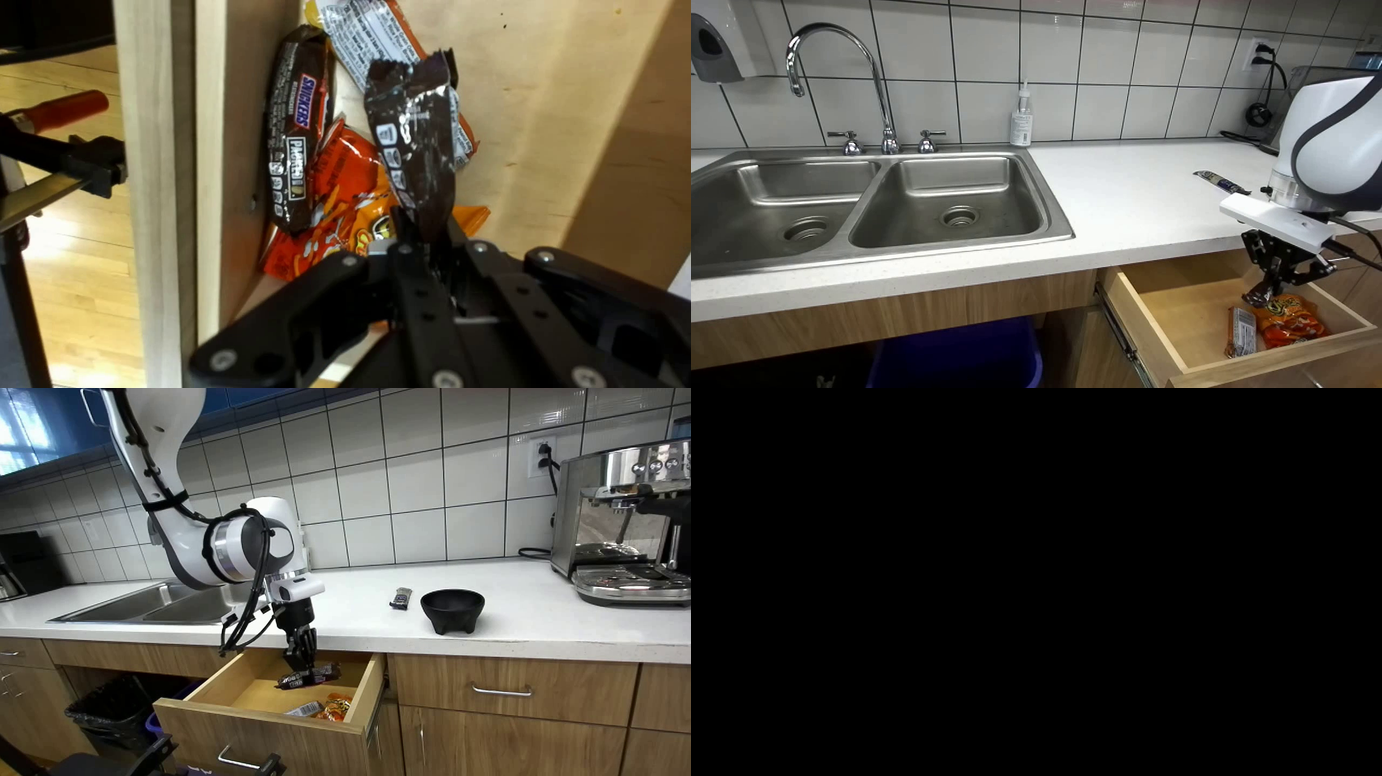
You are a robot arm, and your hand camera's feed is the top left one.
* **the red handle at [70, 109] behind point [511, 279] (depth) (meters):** 0.21
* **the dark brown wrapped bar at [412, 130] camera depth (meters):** 0.12
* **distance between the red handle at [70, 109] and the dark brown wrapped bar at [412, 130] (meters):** 0.31
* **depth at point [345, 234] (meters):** 0.24
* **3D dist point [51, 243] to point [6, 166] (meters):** 1.38
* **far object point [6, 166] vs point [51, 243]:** point [51, 243]
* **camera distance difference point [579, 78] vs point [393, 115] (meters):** 0.10
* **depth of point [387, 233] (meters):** 0.23
